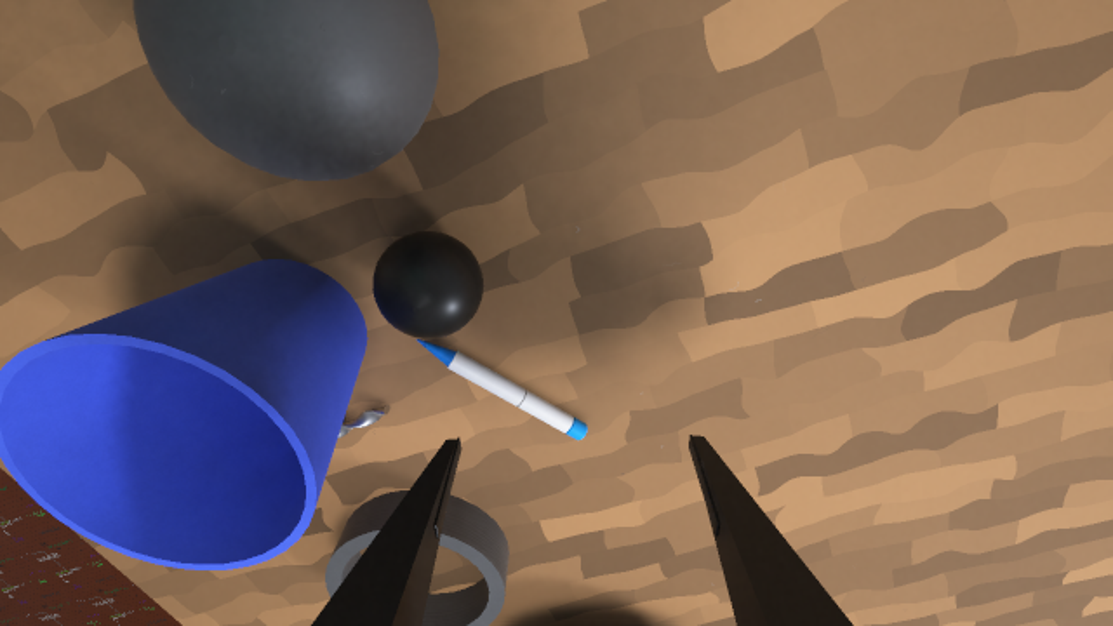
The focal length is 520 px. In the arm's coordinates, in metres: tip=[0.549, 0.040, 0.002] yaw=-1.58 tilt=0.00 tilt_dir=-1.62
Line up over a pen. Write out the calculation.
Pen: pixel (508, 390)
Where the gripper would land: (571, 321)
Error right in the image ≈ -0.029 m
Error up in the image ≈ -0.030 m
Image right, in the arm's axes = (cos(yaw), sin(yaw)) = (cos(-1.58), sin(-1.58)) = (-0.009, -1.000)
Image up, in the arm's axes = (-sin(yaw), cos(yaw)) = (1.000, -0.009)
Move = error right × image right + error up × image up = -0.029 × (-0.009, -1.000) + (-0.030) × (1.000, -0.009) = (-0.030, 0.029) m
Target = tip + move = (0.549, 0.040) + (-0.030, 0.029) = (0.519, 0.069) m
Length of the move = √((-0.030)² + 0.029²) = 0.042 m
Lined up to begin with (within 0.02 m)? 0.042 ≥ 0.02, so no
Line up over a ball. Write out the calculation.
Ball: pixel (428, 284)
Where the gripper would land: (571, 321)
Error right in the image ≈ -0.047 m
Error up in the image ≈ 0.036 m
Image right, in the arm's axes = (cos(yaw), sin(yaw)) = (cos(-1.58), sin(-1.58)) = (-0.009, -1.000)
Image up, in the arm's axes = (-sin(yaw), cos(yaw)) = (1.000, -0.009)
Move = error right × image right + error up × image up = -0.047 × (-0.009, -1.000) + 0.036 × (1.000, -0.009) = (0.036, 0.047) m
Target = tip + move = (0.549, 0.040) + (0.036, 0.047) = (0.585, 0.087) m
Length of the move = √(0.036² + 0.047²) = 0.059 m
Lined up to begin with (within 0.02 m)? 0.059 ≥ 0.02, so no
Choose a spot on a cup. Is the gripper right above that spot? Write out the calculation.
Cup: pixel (179, 426)
Where the gripper would land: (571, 321)
Error right in the image ≈ -0.149 m
Error up in the image ≈ -0.018 m
Image right, in the arm's axes = (cos(yaw), sin(yaw)) = (cos(-1.58), sin(-1.58)) = (-0.009, -1.000)
Image up, in the arm's axes = (-sin(yaw), cos(yaw)) = (1.000, -0.009)
Move = error right × image right + error up × image up = -0.149 × (-0.009, -1.000) + (-0.018) × (1.000, -0.009) = (-0.017, 0.149) m
Target = tip + move = (0.549, 0.040) + (-0.017, 0.149) = (0.532, 0.189) m
Length of the move = √((-0.017)² + 0.149²) = 0.150 m
Lined up (within 0.02 m)? 0.150 ≥ 0.02, so no
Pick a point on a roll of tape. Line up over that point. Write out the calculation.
Roll of tape: pixel (458, 534)
Where the gripper would land: (571, 321)
Error right in the image ≈ -0.057 m
Error up in the image ≈ -0.106 m
Image right, in the arm's axes = (cos(yaw), sin(yaw)) = (cos(-1.58), sin(-1.58)) = (-0.009, -1.000)
Image up, in the arm's axes = (-sin(yaw), cos(yaw)) = (1.000, -0.009)
Move = error right × image right + error up × image up = -0.057 × (-0.009, -1.000) + (-0.106) × (1.000, -0.009) = (-0.105, 0.058) m
Target = tip + move = (0.549, 0.040) + (-0.105, 0.058) = (0.444, 0.098) m
Length of the move = √((-0.105)² + 0.058²) = 0.120 m
Lined up to begin with (within 0.02 m)? 0.120 ≥ 0.02, so no
